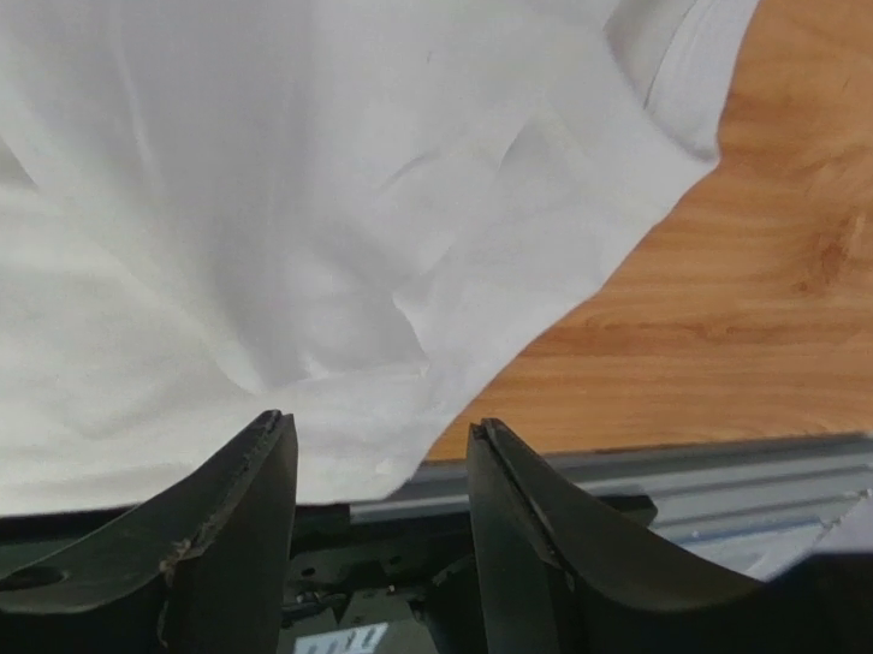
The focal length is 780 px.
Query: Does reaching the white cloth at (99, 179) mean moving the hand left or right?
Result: left
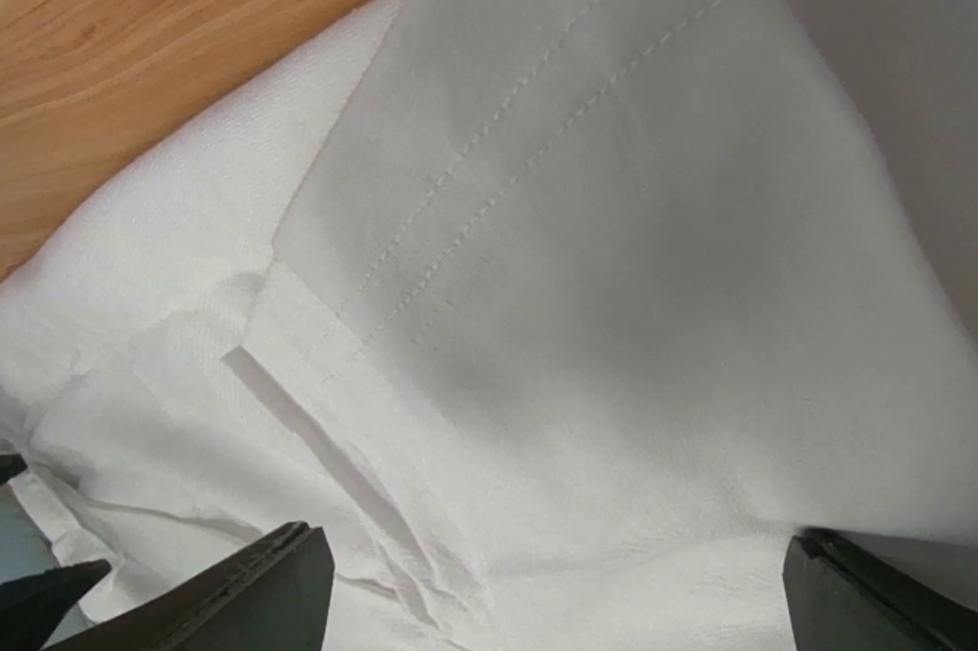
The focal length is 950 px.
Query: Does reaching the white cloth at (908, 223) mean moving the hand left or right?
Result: right
